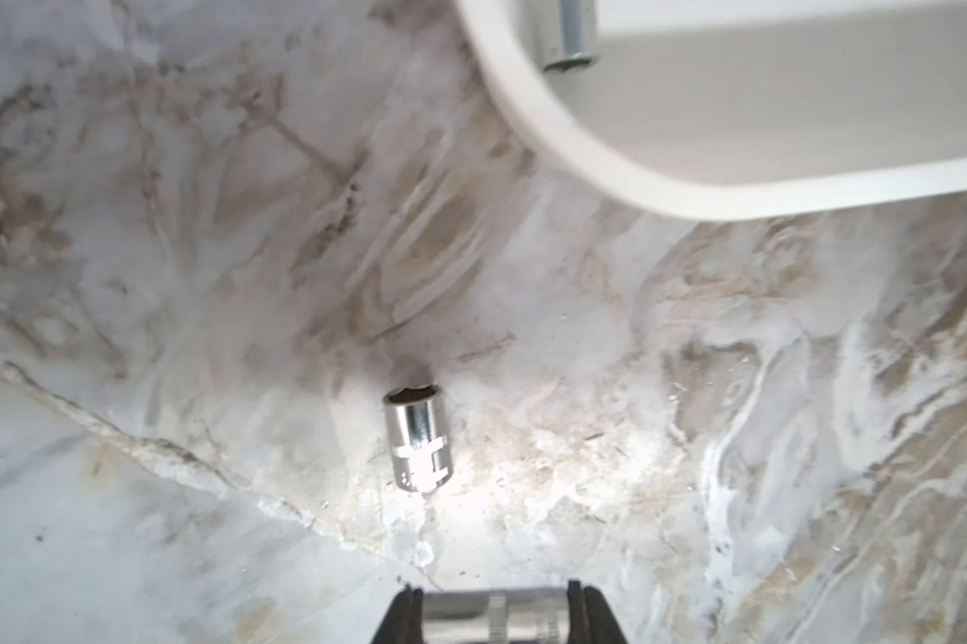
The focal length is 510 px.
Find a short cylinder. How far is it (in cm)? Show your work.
Position in the image: (419, 446)
Opposite edges: (388, 445), (446, 435)
Apparent span = √((446 - 388)² + (445 - 435)²) = 59 px
Physical span ≈ 1.7 cm
Distance = focal length · physical span / apparent span = 510 · 1.7 / 59 = 14.7 cm
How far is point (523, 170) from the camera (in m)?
0.148
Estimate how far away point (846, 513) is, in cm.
18.4
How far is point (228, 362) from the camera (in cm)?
14.7
